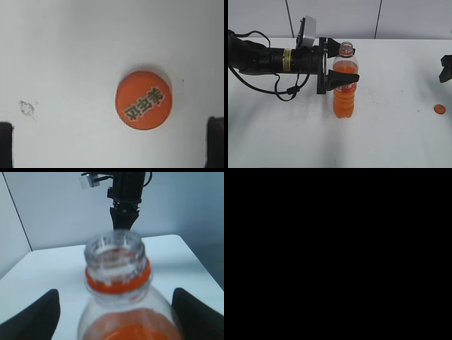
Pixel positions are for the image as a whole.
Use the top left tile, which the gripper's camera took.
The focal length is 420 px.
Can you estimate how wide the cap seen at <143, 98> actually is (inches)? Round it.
Around 1 in, I'd say.

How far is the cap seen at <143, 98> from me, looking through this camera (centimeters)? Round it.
The depth is 21 cm.

